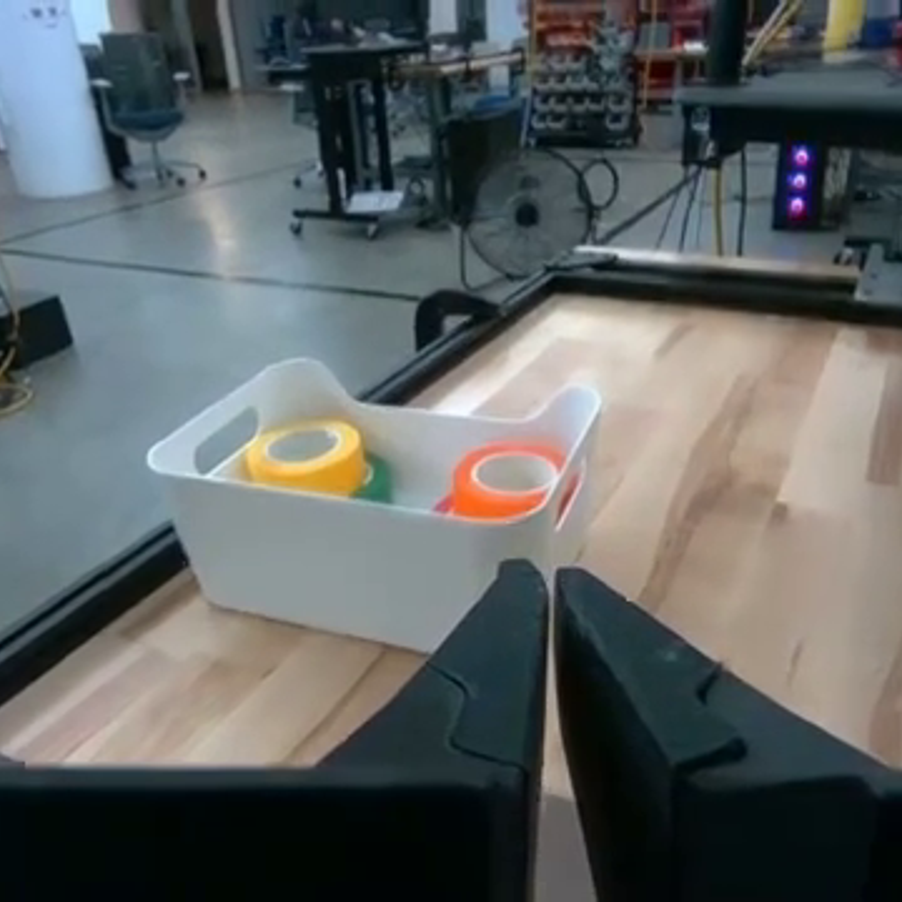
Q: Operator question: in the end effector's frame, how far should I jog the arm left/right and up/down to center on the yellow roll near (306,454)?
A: 10.3 cm left / 9.6 cm down
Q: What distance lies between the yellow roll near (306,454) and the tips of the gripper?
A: roughly 35.3 cm
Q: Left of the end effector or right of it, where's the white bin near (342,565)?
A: left
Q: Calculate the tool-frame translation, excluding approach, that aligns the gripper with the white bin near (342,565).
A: 6.8 cm left / 10.8 cm down
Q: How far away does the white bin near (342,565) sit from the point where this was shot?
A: roughly 35.2 cm
